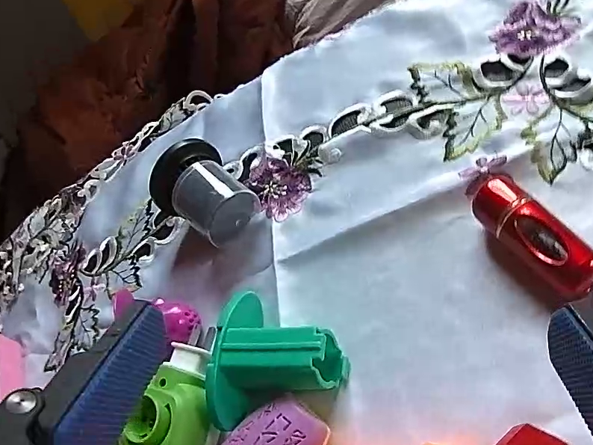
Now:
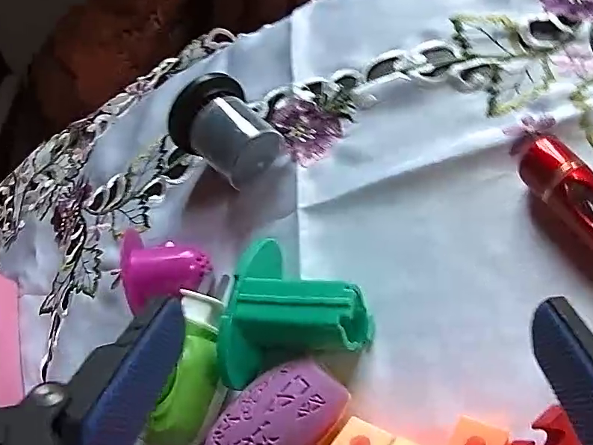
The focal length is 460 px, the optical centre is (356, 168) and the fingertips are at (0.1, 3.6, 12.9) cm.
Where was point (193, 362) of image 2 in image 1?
[185, 407]
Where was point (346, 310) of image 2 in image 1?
[318, 352]
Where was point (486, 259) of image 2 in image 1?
[447, 297]
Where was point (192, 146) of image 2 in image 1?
[174, 209]
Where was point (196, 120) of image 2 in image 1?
[176, 184]
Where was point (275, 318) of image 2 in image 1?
[255, 362]
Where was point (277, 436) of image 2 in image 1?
out of view
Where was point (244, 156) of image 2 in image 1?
[219, 217]
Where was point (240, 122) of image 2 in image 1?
[216, 184]
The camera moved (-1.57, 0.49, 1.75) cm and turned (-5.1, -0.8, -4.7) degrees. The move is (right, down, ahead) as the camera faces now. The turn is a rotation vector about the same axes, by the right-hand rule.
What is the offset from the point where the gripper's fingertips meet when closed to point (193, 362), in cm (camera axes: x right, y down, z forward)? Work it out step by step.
Same point in image 1: (185, 407)
Lens distortion: too large to triangulate
Depth ≈ 18.2 cm
Right of the camera ≈ -7.2 cm
Down from the camera ≈ 8.6 cm
Offset = (right, down, depth) - fingertips = (-7.2, 8.6, 18.2) - (0.1, 3.6, 12.9) = (-7.3, 5.0, 5.3) cm
Is that point where the fingertips would close? no
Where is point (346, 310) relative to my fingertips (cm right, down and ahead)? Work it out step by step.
Same point in image 1: (318, 352)
Lens distortion: too large to triangulate
Depth ≈ 17.3 cm
Right of the camera ≈ -0.4 cm
Down from the camera ≈ 5.5 cm
Offset = (right, down, depth) - fingertips = (-0.4, 5.5, 17.3) - (0.1, 3.6, 12.9) = (-0.5, 1.9, 4.4) cm
Is that point where the fingertips would close? no
